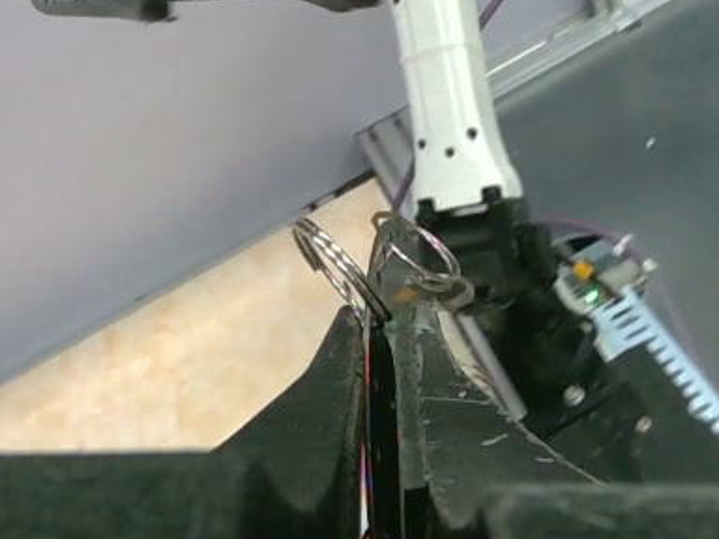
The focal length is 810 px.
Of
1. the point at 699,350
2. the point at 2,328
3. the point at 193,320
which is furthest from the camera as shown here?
the point at 2,328

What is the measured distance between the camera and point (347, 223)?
0.80 meters

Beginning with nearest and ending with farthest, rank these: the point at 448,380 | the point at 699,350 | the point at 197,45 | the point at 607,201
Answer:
the point at 448,380 < the point at 699,350 < the point at 607,201 < the point at 197,45

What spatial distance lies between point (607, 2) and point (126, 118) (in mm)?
503

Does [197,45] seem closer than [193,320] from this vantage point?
Yes

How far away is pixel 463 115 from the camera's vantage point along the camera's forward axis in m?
0.52

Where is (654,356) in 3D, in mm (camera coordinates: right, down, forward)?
(214, 63, 583)

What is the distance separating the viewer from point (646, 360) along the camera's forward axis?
0.58 metres

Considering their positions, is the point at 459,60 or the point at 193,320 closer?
the point at 459,60

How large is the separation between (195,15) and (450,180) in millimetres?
332

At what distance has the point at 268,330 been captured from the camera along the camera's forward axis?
0.76 meters

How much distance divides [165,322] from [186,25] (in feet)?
0.96

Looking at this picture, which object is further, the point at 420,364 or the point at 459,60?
the point at 459,60

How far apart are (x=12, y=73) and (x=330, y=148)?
0.32 meters

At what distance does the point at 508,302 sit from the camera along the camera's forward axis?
548 millimetres

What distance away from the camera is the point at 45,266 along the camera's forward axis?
85.2 centimetres

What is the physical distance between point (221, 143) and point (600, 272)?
1.304ft

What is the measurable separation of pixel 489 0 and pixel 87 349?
0.54 meters

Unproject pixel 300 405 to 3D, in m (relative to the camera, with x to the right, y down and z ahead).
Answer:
(-0.007, 0.016, 0.100)

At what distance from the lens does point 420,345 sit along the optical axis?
120mm

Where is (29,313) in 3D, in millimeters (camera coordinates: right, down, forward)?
(-354, 46, 884)

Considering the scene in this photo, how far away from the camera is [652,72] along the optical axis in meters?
0.75

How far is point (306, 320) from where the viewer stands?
745 millimetres
